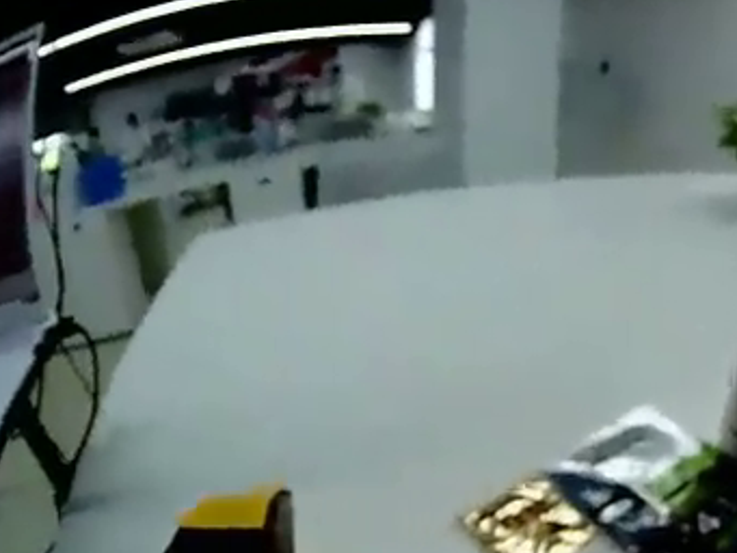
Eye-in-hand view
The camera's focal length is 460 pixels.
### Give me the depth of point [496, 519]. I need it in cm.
25.1 centimeters

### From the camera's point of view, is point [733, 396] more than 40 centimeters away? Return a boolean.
false

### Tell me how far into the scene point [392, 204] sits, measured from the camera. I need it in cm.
110.5 centimeters

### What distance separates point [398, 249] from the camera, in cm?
77.1 centimeters

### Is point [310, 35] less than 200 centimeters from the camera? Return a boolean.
false

